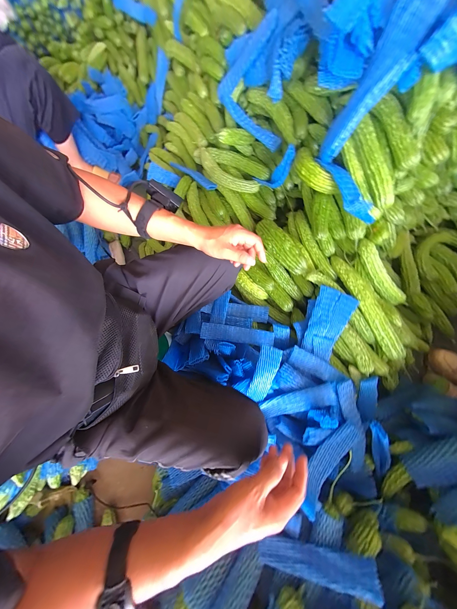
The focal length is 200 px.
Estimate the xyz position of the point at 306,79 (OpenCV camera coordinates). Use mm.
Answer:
(218, -624, 553)

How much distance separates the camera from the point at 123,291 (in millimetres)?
447

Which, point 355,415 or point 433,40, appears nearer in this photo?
point 433,40

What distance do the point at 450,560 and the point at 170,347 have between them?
0.806m

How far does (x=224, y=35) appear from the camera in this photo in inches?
28.22

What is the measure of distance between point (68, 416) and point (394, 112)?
36.14 inches

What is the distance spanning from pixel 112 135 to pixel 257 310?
1.243 meters

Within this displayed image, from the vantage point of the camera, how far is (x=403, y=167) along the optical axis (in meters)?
0.505

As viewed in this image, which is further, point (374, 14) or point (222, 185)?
point (222, 185)

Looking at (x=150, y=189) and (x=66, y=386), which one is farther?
(x=150, y=189)

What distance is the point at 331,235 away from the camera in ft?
2.061

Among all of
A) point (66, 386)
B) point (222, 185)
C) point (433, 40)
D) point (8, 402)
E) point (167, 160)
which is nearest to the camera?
point (8, 402)

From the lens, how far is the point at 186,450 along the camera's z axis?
0.356 metres

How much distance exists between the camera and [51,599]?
0.225 metres

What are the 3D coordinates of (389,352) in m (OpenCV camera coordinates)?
(0.472, 0.142, 0.585)

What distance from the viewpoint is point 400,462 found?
0.538m

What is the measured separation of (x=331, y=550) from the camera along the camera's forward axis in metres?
0.427

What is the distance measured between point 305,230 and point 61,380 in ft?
2.368

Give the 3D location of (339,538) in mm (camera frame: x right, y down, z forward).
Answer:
(244, 511, 435)

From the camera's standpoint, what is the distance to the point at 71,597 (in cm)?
22.5

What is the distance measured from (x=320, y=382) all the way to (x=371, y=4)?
81.5cm

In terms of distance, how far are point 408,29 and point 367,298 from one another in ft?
1.804

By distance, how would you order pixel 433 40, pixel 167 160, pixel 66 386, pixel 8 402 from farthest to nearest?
1. pixel 167 160
2. pixel 433 40
3. pixel 66 386
4. pixel 8 402
